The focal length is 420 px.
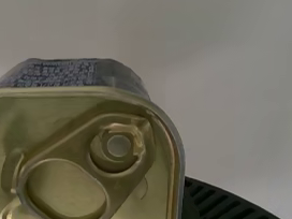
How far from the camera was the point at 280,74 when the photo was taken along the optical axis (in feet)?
0.665

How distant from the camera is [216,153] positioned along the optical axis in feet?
0.677

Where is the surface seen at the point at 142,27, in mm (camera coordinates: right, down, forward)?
(-2, -36, 194)

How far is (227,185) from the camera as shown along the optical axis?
0.209m

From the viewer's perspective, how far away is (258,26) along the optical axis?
0.198m

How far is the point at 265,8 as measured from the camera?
0.197 m

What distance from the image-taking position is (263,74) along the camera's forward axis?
7.95 inches

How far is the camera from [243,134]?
0.676 feet

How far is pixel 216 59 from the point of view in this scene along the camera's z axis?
0.199 meters

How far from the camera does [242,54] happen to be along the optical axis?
200 mm

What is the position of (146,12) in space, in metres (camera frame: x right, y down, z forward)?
(0.000, -0.042, 0.194)

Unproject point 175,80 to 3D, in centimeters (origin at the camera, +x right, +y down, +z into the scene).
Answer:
(1.3, -1.3, 20.0)
